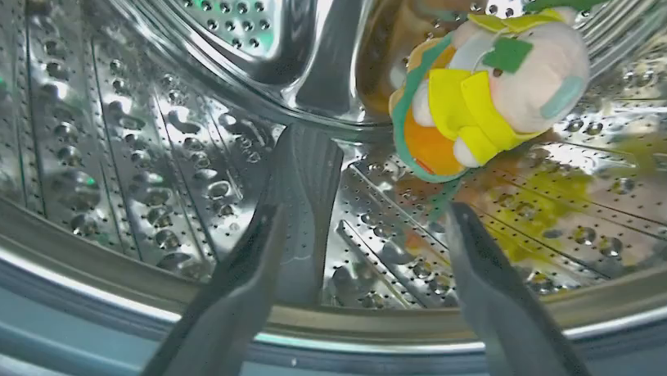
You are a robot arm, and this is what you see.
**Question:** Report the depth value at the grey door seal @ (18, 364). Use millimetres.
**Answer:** 120 millimetres

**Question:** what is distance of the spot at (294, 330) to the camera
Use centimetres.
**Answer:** 14.8 centimetres

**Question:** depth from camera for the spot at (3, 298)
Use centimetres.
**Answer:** 12.8 centimetres

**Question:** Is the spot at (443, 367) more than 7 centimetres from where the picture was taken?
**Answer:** Yep

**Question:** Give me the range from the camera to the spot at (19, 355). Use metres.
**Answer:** 0.122 metres

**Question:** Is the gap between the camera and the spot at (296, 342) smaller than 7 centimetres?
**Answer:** Nope

